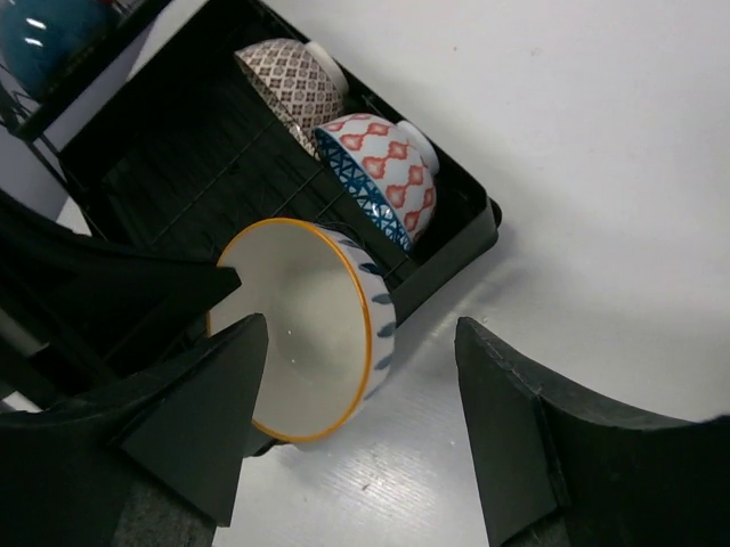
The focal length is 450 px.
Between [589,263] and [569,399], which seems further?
[589,263]

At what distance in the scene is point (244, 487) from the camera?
422 millimetres

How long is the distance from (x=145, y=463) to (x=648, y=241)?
0.391 metres

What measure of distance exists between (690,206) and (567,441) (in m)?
0.380

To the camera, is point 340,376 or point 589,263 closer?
point 340,376

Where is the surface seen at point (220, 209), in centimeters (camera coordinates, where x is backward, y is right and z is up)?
(-49.7, -17.0, 6.9)

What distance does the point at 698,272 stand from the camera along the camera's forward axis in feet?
1.121

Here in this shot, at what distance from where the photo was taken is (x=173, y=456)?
8.3 cm

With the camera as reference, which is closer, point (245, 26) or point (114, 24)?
point (114, 24)

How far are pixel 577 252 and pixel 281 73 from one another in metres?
0.282

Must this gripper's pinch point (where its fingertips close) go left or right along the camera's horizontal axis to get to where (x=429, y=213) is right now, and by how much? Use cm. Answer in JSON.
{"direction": "right", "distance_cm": 4.5}

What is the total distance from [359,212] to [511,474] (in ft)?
1.174

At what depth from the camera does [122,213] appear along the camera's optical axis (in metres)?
0.531

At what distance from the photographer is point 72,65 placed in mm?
413

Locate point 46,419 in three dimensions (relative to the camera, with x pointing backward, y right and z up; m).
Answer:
(-0.063, -0.047, -0.021)

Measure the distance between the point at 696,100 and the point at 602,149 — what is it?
0.083 metres

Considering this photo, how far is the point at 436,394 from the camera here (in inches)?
15.14

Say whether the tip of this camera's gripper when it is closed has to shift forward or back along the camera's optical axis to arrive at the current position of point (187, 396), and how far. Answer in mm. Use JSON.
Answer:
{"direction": "back", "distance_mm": 60}

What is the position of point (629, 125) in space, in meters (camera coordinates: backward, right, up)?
(-0.391, 0.224, 0.128)

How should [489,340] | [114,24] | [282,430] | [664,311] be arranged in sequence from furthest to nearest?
[114,24] > [664,311] > [282,430] > [489,340]

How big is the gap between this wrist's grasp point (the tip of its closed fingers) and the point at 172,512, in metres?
0.078

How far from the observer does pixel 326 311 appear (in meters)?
0.264

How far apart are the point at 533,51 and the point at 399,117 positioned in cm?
19.2

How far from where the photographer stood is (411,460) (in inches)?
14.82

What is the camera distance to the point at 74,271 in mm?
184

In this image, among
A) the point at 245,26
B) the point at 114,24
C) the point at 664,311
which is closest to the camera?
the point at 664,311

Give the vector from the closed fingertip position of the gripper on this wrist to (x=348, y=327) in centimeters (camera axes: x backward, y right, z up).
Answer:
(-10.7, -0.9, -1.3)
